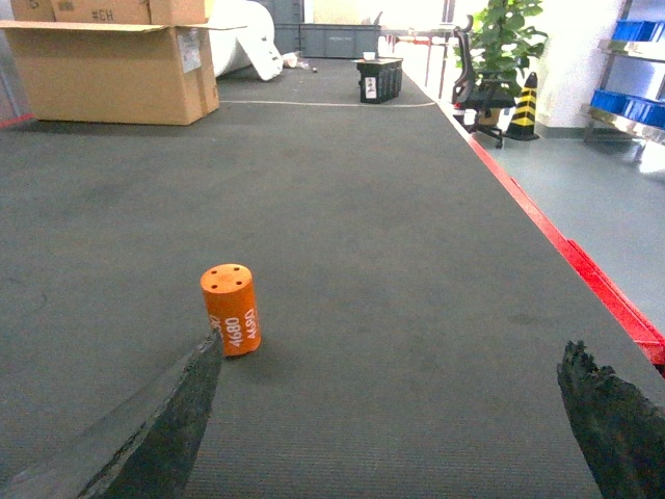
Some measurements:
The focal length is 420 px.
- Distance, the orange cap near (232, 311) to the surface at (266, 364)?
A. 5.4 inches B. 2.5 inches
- B
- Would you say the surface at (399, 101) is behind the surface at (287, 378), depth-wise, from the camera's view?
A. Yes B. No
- A
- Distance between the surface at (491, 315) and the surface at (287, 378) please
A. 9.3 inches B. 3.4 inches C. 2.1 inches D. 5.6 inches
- A
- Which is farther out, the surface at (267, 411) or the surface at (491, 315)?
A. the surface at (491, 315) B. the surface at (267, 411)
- A
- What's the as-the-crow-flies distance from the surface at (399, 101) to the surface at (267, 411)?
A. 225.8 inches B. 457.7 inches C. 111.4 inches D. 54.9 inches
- D
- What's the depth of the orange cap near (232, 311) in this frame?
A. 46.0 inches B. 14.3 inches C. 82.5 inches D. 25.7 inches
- B
